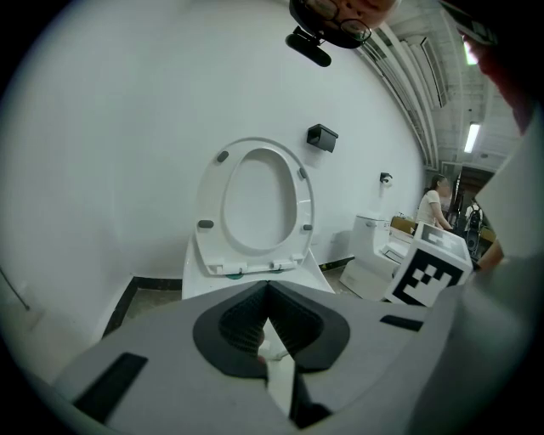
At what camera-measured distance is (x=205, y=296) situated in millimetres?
74

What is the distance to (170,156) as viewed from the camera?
47.7 centimetres

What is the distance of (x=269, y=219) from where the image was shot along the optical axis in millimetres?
404

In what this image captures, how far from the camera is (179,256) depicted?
24.04 inches

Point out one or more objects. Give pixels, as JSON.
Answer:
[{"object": "person", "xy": [434, 204]}]

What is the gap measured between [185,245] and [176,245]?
0.05 m

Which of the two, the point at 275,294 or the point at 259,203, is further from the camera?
the point at 259,203

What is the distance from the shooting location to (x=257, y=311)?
0.09 meters

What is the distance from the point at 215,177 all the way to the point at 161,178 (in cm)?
42.1

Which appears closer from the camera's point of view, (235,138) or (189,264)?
(189,264)

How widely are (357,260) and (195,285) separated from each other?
1071 mm

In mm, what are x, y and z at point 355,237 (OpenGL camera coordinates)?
(643, -150, -860)

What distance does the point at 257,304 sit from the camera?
91 millimetres

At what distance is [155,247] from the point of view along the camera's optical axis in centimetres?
54.4

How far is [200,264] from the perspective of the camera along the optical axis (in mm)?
305

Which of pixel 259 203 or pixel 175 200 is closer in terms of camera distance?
pixel 259 203

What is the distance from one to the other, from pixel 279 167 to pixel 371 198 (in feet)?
4.25

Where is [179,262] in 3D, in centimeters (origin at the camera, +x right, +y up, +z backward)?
(-51.6, -25.8, -61.8)
